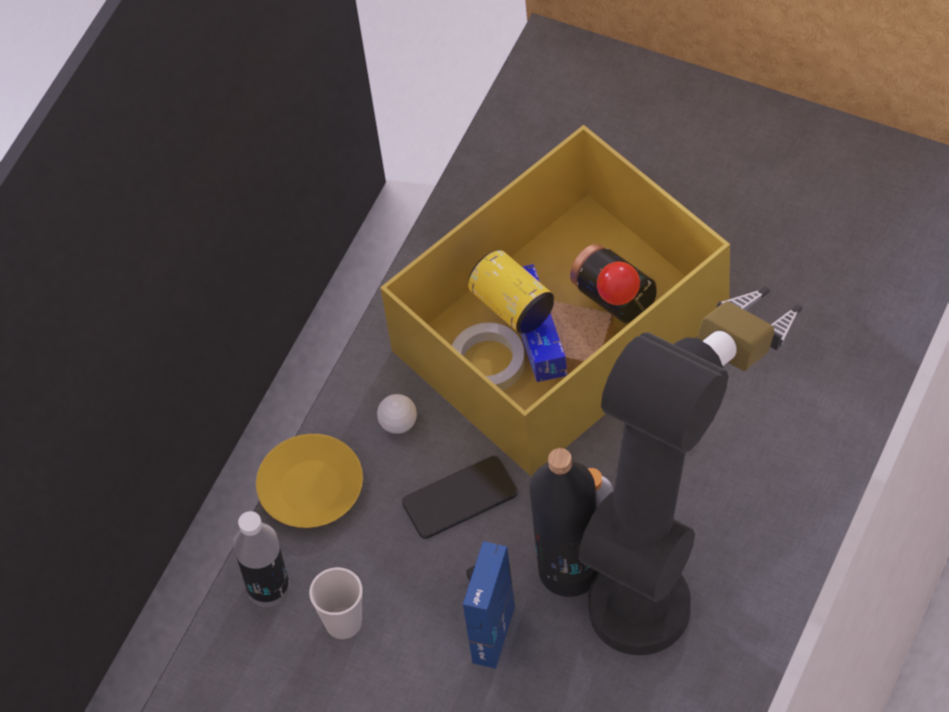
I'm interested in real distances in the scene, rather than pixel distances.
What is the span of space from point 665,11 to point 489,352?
0.61 metres

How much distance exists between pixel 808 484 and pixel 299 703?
0.78 metres

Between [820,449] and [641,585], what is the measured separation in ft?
1.48

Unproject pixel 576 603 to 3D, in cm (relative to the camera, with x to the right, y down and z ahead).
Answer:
(14.2, 34.3, 397.2)

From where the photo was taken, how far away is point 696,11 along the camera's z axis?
433.8 cm

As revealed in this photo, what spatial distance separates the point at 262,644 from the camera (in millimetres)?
3973

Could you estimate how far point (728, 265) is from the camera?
4.11 meters

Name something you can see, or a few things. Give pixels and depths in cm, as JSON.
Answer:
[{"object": "bottle", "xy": [261, 561], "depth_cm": 388.9}, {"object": "can", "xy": [511, 292], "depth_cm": 405.9}]

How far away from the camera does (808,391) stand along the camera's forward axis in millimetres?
4125

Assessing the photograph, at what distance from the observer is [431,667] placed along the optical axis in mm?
3936

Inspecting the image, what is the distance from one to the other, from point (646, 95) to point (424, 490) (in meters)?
0.77

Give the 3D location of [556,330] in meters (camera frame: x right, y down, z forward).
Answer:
(0.117, -0.037, 4.102)

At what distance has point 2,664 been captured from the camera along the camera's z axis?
169.51 inches

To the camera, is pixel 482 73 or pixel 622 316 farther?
pixel 482 73

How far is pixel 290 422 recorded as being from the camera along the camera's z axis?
494.2 centimetres

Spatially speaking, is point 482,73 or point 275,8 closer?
point 275,8

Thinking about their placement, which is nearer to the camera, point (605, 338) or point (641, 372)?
point (641, 372)

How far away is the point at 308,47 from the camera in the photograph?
4.62 metres
